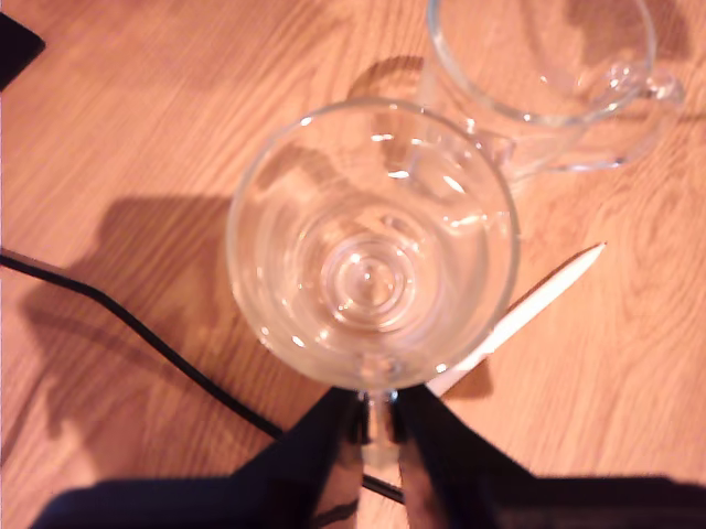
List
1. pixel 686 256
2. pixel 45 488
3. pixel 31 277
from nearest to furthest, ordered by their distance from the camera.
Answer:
pixel 45 488, pixel 31 277, pixel 686 256

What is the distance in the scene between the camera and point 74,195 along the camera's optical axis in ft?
0.763

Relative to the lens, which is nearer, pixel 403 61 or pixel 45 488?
pixel 45 488

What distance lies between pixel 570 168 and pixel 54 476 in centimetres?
26.6

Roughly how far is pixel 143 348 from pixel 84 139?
0.107 meters

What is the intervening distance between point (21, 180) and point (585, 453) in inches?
11.14

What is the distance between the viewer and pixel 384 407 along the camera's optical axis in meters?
0.109

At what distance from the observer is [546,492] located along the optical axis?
5.5cm

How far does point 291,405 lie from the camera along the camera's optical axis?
215mm

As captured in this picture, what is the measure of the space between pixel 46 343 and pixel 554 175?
24.7cm

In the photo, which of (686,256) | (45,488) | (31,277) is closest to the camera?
(45,488)

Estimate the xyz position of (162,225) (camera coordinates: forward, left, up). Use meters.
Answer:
(0.232, 0.094, 0.023)

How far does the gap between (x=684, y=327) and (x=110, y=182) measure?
0.909 feet

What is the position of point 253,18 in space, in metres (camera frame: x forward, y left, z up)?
(0.263, 0.059, 0.135)

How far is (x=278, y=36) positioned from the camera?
0.857 ft

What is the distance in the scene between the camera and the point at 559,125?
0.464 feet

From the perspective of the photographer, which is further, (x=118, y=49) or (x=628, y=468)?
(x=118, y=49)

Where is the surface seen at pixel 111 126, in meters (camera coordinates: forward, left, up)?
(0.243, 0.123, 0.072)

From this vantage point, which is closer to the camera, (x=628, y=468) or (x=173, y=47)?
(x=628, y=468)

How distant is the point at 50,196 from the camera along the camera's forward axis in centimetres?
23.2

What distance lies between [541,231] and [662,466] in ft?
0.381

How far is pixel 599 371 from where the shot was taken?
22.7 centimetres

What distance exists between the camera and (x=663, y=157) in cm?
25.8
